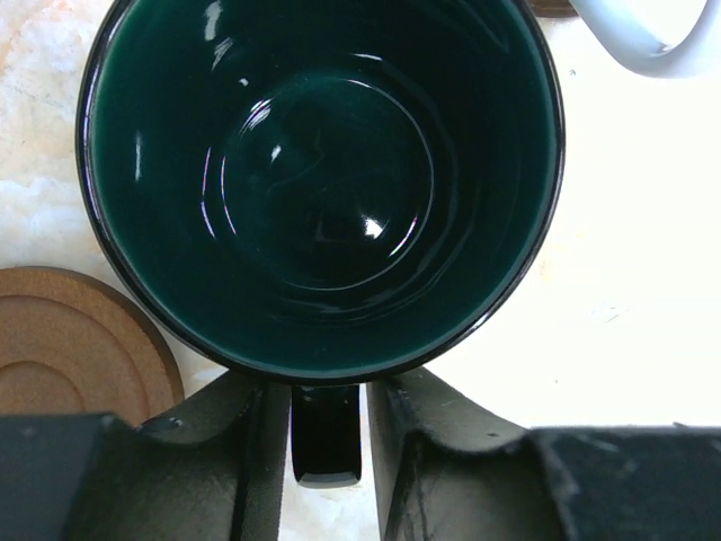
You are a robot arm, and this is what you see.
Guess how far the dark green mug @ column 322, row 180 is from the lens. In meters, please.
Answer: 0.140
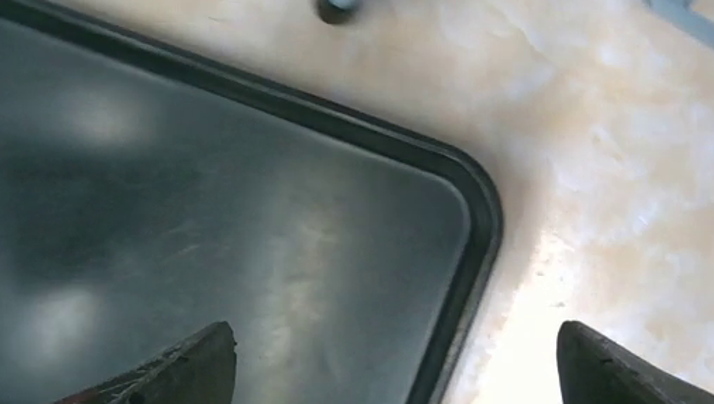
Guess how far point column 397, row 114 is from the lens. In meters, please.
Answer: 0.295
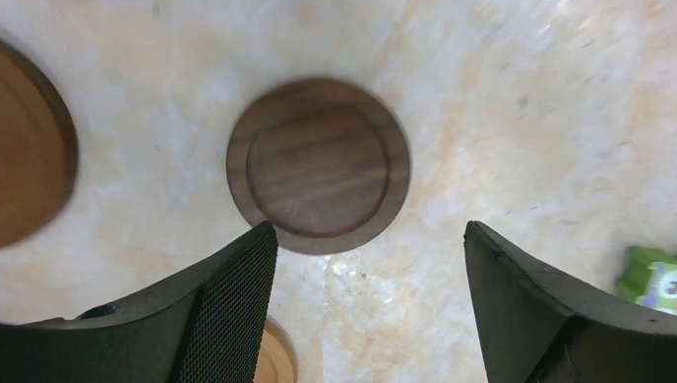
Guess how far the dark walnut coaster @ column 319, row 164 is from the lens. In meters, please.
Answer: 0.209
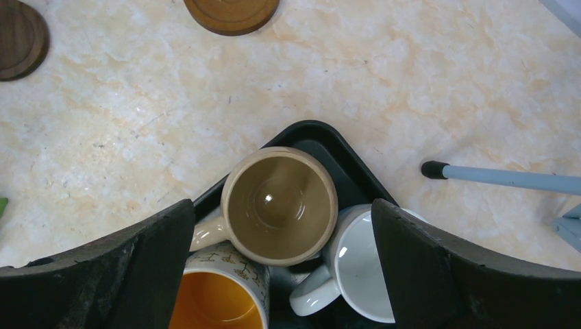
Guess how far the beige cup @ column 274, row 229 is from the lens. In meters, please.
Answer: 0.290
